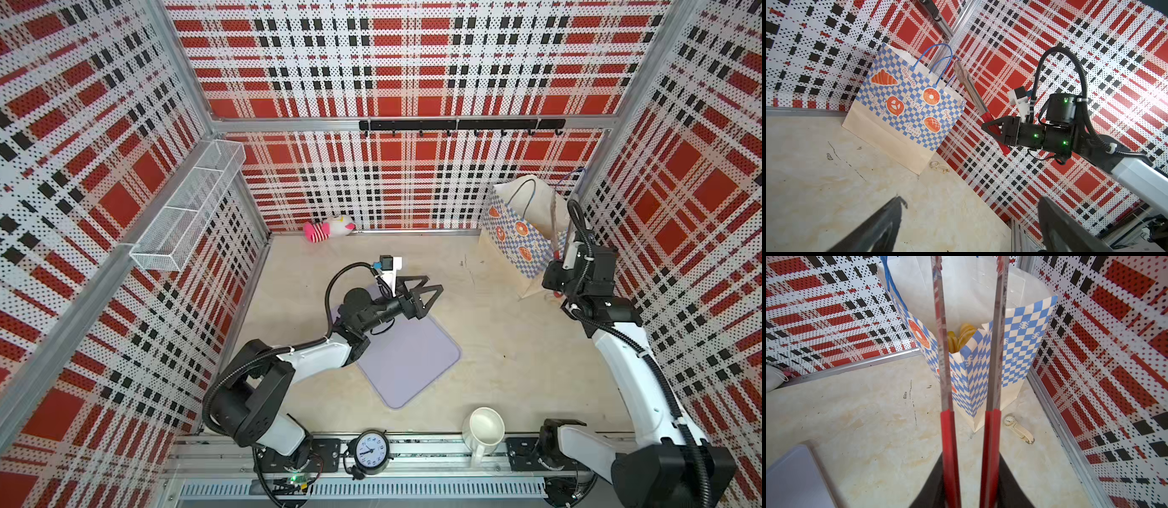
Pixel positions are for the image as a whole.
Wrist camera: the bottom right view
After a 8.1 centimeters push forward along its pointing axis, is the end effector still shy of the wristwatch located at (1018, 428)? Yep
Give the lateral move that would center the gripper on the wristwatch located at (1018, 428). Right 0.118 meters
